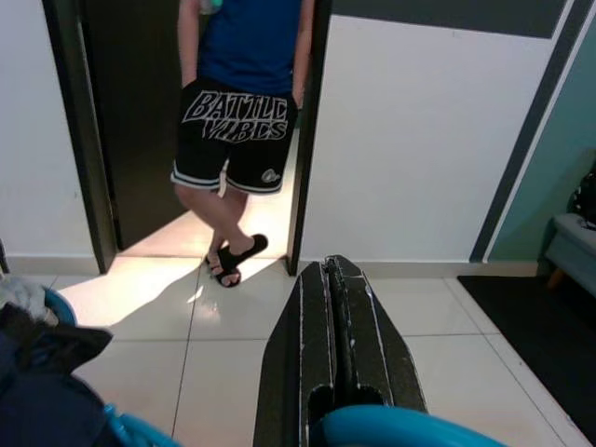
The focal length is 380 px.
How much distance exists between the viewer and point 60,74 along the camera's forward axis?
41.49 inches

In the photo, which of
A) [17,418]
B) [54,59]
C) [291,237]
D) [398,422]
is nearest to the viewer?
[398,422]

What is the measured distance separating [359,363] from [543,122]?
157.0cm

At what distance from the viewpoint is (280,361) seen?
0.234 feet

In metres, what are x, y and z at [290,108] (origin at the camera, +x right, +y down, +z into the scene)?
(-0.028, -0.343, 1.157)

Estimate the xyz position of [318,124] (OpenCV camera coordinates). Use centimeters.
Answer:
(6.3, -31.1, 122.0)

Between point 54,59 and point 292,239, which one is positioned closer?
point 54,59

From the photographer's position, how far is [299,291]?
0.085 metres

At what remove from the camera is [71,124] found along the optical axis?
3.681 ft

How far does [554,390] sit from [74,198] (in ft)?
5.348

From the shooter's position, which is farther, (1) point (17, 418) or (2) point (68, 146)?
(2) point (68, 146)

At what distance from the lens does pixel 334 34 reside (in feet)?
3.633

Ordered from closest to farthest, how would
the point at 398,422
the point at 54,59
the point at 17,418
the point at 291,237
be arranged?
the point at 398,422 → the point at 17,418 → the point at 54,59 → the point at 291,237

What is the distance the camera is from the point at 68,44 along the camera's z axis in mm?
1041

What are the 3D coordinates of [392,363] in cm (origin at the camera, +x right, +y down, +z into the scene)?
(1.7, 2.6, 6.9)

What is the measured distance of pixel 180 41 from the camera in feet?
3.421

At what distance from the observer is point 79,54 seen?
42.86 inches

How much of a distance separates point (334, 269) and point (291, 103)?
3.691 ft

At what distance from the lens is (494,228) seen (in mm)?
1542

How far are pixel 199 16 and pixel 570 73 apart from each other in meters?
1.198

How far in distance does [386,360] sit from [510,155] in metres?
1.536

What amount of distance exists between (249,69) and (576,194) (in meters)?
1.335

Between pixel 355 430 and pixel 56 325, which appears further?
pixel 56 325
